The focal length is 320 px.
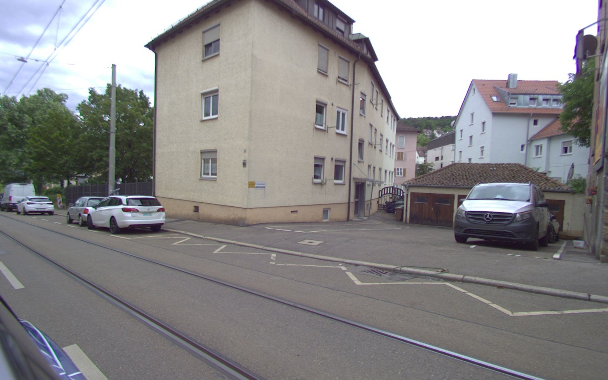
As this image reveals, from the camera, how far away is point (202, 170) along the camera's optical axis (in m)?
15.3

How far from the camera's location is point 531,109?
3485 cm

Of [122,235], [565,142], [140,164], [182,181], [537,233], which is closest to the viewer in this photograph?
[537,233]

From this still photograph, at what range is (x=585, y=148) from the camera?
1102 inches

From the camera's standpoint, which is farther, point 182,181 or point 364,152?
point 364,152

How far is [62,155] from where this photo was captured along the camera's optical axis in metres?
39.1

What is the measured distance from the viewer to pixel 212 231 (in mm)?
12195

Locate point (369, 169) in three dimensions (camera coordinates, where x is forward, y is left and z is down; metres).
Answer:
(22.42, -4.94, -1.34)

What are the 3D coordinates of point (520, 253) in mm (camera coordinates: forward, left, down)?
(6997, -4903, 1392)

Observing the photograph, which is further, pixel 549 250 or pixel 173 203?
pixel 173 203

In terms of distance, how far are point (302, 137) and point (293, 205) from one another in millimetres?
3231

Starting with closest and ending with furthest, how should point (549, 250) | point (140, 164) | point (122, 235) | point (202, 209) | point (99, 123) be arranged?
point (549, 250) < point (122, 235) < point (202, 209) < point (99, 123) < point (140, 164)

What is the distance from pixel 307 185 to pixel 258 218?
349 centimetres

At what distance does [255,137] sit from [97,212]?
715 cm

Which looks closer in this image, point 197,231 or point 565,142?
point 197,231

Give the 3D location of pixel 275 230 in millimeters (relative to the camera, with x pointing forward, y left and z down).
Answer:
(11787, 892, 1492)

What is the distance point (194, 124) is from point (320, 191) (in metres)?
7.14

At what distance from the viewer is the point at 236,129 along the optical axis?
1344 cm

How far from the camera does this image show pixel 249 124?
1287 centimetres

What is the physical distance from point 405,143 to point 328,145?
43.0m

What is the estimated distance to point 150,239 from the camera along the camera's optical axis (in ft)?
34.6

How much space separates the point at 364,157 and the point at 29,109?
53.3m

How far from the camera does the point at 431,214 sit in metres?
19.9
